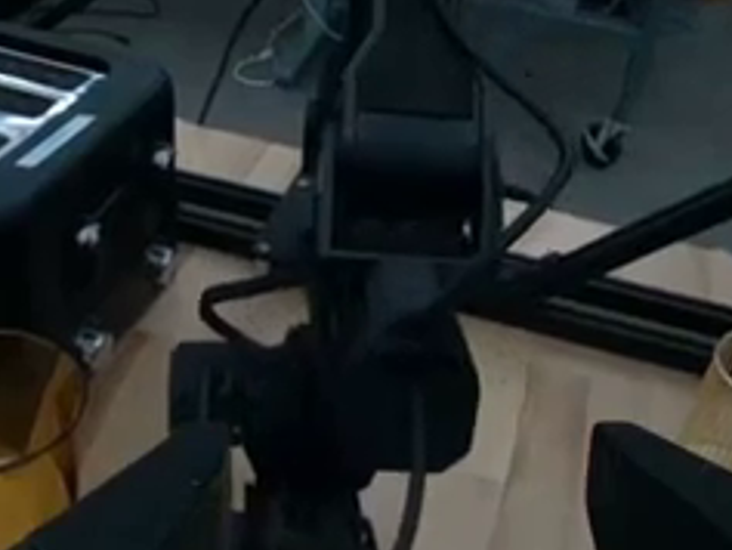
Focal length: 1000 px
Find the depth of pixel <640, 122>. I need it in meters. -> About 3.053 m from the camera.
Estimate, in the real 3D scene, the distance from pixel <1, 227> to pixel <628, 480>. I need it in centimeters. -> Somewhere around 49.4 cm.
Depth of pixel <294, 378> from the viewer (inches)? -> It's about 18.7 in away.
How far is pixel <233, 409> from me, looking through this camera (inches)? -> It's roughly 18.3 in from the lens.
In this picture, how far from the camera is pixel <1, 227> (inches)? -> It's about 21.0 in away.
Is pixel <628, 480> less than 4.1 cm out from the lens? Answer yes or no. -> no
